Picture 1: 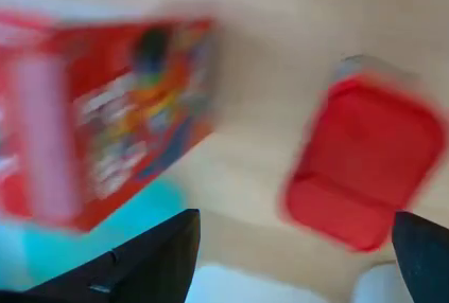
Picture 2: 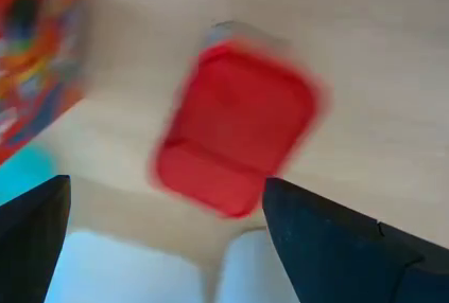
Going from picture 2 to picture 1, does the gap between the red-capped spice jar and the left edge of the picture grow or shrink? Grow
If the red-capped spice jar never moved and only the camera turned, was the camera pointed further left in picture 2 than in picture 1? No
